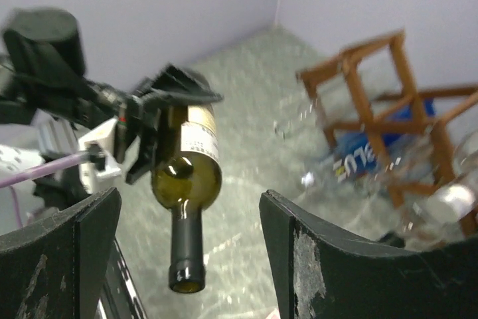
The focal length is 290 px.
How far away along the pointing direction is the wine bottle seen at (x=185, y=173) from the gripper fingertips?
Roughly 8.7cm ahead of the tips.

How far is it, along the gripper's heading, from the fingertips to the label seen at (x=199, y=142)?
I'd say 12.2cm.

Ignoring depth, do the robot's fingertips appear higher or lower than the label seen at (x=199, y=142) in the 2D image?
The robot's fingertips are lower in the 2D image.

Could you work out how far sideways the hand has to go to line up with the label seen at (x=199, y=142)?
Around 0.3cm to the right.

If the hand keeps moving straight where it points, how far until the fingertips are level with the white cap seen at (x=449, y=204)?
It's 7.4cm.

